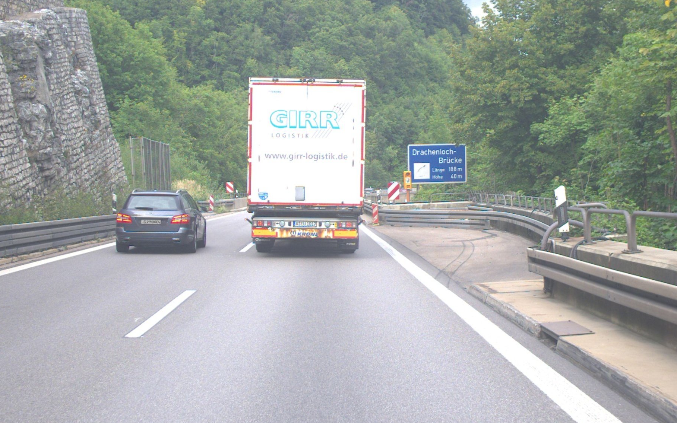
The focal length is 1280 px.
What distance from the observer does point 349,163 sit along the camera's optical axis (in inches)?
1060

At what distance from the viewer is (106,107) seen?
48.6m

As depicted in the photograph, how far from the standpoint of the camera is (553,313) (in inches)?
555

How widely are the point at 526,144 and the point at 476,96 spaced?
3.36m

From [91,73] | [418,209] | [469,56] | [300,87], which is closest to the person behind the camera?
[300,87]

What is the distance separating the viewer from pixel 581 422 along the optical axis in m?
8.49

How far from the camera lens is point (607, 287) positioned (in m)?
12.7

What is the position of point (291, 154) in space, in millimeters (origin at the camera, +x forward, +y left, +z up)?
(26940, 982, 1195)

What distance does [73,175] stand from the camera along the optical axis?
33.7 m

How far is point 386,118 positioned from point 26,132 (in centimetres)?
1101

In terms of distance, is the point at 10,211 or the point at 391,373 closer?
the point at 391,373

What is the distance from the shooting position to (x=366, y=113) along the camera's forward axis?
2693 cm

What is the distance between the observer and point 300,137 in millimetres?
26920

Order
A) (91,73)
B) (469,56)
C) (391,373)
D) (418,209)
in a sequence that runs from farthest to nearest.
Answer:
(469,56), (418,209), (91,73), (391,373)

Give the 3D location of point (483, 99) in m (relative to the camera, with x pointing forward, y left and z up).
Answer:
(55.76, -6.33, 4.85)

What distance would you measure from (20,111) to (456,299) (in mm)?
18405

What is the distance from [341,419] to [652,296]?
12.2 ft

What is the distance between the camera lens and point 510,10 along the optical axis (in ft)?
190

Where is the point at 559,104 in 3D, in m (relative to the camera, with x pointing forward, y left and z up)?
(57.97, -10.03, 4.84)

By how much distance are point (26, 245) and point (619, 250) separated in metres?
17.1

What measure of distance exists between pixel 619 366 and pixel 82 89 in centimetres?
3541

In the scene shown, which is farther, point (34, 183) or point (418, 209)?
point (418, 209)

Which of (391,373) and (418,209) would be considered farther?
(418,209)
